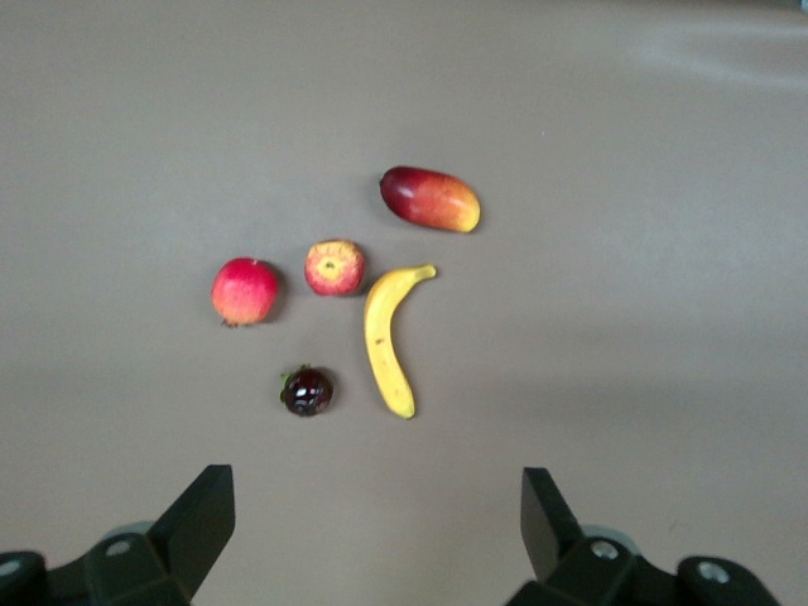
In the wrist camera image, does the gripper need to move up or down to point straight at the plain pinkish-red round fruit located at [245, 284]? up
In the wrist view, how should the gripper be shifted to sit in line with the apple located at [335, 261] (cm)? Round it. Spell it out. seven centimetres left and eight centimetres up
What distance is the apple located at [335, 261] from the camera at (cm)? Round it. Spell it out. fifty-six centimetres
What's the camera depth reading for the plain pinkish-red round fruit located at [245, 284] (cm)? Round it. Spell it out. fifty-six centimetres
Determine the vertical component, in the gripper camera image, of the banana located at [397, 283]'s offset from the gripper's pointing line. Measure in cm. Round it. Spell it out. five centimetres up
